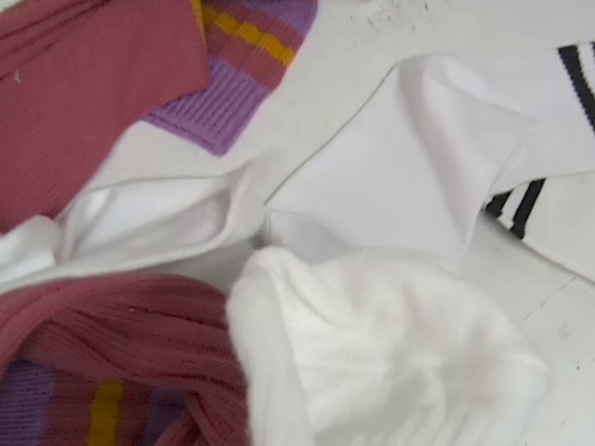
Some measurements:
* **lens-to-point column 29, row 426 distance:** 197 millimeters.
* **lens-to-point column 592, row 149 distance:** 254 millimeters.
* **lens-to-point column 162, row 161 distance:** 257 millimeters.
